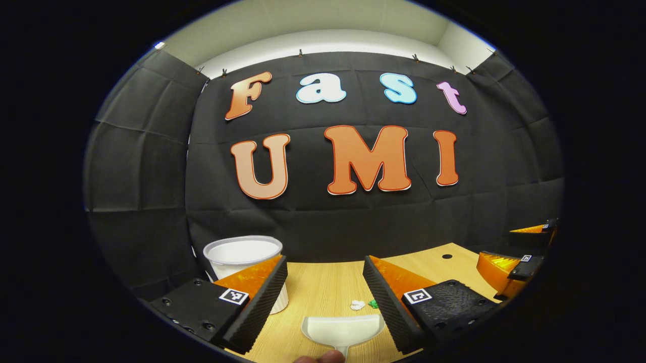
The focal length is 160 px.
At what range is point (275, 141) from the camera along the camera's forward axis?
0.66 meters

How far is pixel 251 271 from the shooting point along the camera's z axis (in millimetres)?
97

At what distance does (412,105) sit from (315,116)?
1.560 ft

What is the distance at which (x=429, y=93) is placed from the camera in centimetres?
59.2

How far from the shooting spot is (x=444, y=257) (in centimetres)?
49.3

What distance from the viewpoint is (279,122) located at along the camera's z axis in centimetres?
65.9

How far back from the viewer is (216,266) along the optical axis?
274 mm

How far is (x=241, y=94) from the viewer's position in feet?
2.21

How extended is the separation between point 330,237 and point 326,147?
1.395 ft

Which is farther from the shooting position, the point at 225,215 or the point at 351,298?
the point at 225,215

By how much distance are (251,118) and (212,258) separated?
0.69 metres

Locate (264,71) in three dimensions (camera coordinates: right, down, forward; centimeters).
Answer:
(-33.5, -73.9, 67.0)

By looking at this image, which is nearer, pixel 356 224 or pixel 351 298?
pixel 351 298

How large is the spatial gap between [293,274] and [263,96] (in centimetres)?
94.2

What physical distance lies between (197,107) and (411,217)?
4.569 feet

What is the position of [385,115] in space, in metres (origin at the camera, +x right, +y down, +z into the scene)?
(0.281, -0.344, 0.621)

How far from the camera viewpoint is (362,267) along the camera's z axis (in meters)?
0.57

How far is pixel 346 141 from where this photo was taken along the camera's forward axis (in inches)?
24.56

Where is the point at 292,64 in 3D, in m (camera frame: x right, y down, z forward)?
(-0.166, -0.758, 0.657)

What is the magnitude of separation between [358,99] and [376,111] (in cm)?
10.6
